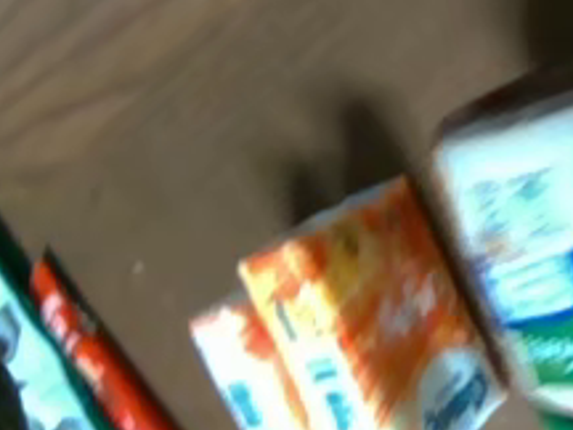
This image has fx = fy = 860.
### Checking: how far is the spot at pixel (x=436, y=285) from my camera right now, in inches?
Maybe 9.6 in.

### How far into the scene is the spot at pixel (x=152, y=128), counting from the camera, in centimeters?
About 32.4 cm.

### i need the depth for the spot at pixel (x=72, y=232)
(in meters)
It's 0.383 m away.

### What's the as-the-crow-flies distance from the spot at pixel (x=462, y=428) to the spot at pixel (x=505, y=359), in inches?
About 1.1 in, straight-line.

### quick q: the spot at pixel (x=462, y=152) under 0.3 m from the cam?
yes

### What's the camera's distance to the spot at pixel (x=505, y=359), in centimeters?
25.5 cm.

